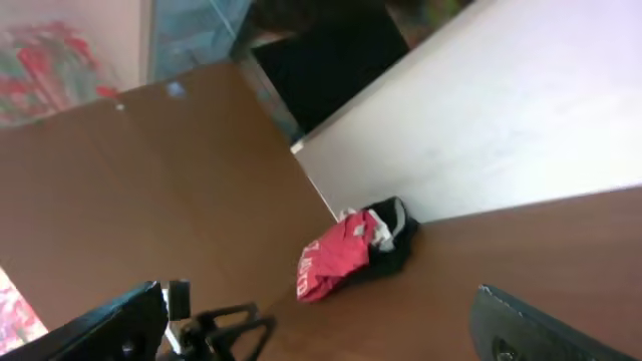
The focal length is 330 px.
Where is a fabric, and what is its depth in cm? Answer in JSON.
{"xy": [335, 255], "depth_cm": 77.5}
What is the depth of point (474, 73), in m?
0.61
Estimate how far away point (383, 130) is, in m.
0.84
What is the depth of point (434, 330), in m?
0.48
